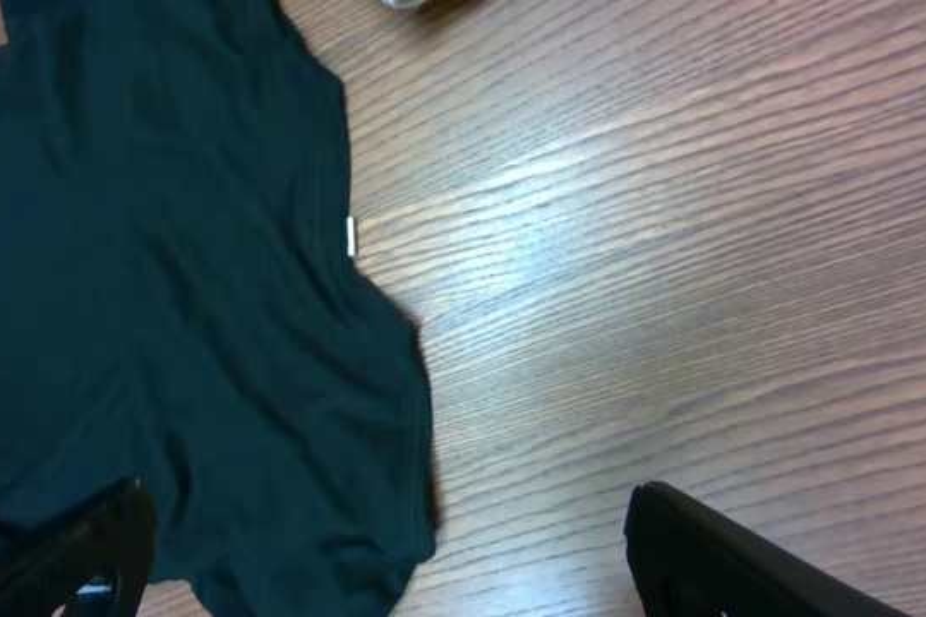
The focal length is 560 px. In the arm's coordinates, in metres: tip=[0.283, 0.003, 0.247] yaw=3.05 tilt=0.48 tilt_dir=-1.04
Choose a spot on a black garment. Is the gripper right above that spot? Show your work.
Black garment: pixel (117, 323)
Spot straight below the gripper: (512, 345)
Error right in the picture ≈ -0.303 m
Error up in the picture ≈ 0.005 m
Picture right, in the arm's axes = (cos(yaw), sin(yaw)) = (cos(3.05), sin(3.05)) = (-0.996, 0.091)
Picture up, in the arm's axes = (-sin(yaw), cos(yaw)) = (-0.091, -0.996)
Move = error right × picture right + error up × picture up = -0.303 × (-0.996, 0.091) + 0.005 × (-0.091, -0.996) = (0.301, -0.033) m
Target = tip + move = (0.283, 0.003) + (0.301, -0.033) = (0.584, -0.030) m
Distance to move = √(0.301² + (-0.033)²) = 0.303 m
Lined up (within 0.02 m)? 0.303 ≥ 0.02, so no
